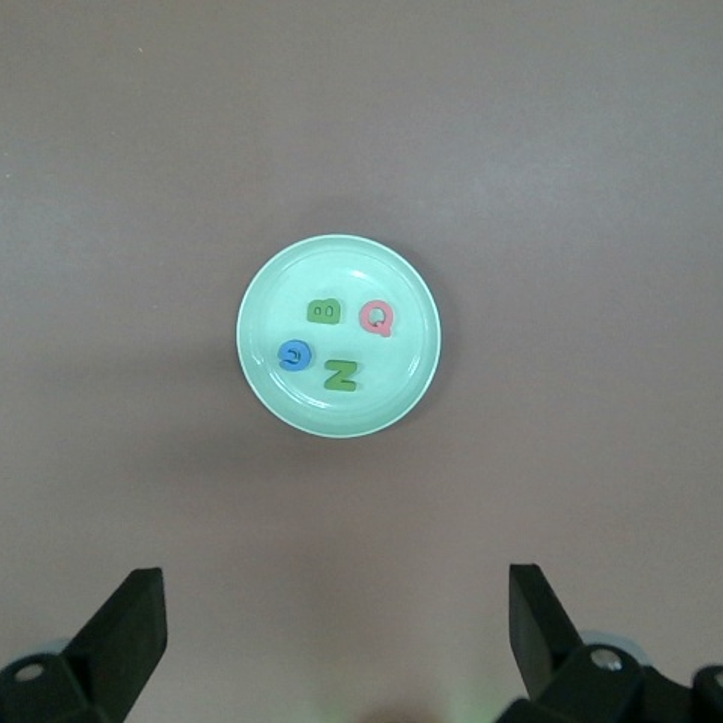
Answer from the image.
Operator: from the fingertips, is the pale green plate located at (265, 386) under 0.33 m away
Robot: No.
